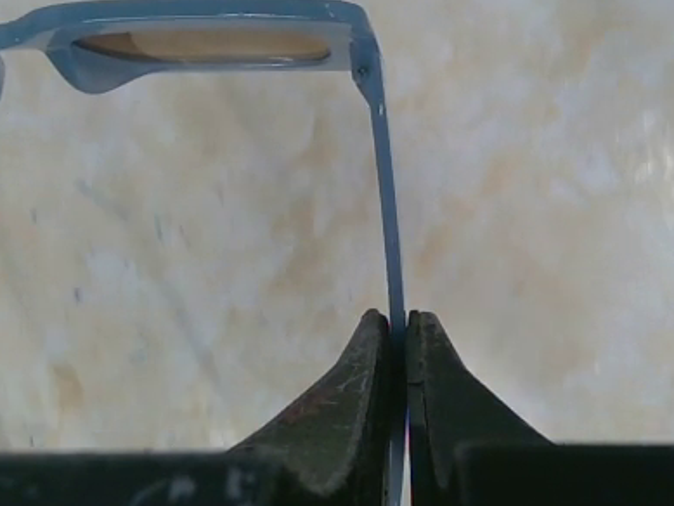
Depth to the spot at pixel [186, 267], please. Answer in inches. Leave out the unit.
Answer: 10.6
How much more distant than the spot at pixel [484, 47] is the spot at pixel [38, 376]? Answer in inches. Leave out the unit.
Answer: 2.3
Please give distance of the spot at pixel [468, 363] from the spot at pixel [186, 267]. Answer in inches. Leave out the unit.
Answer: 4.5
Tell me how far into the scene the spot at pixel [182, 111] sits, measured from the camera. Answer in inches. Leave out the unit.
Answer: 10.3
